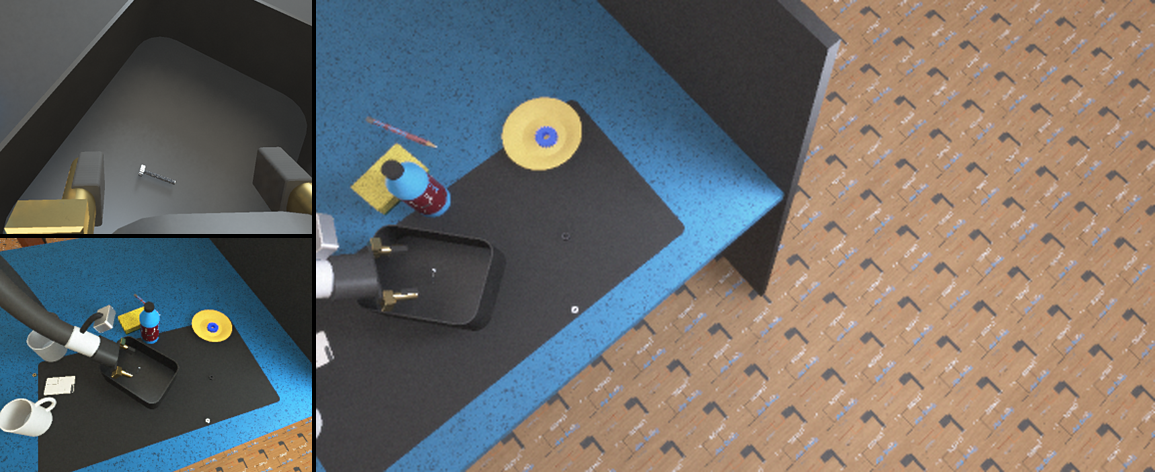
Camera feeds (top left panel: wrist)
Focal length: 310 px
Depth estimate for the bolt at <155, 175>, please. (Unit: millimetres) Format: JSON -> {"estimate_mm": 195}
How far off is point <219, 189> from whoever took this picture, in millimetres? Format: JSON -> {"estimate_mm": 204}
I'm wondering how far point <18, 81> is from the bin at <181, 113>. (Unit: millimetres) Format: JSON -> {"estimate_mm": 121}
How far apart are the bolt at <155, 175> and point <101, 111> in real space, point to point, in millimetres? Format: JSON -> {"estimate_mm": 59}
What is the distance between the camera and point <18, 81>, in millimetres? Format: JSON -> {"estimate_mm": 216}
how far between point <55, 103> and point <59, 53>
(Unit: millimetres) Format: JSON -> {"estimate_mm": 94}
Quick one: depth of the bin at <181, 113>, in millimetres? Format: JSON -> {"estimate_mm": 226}
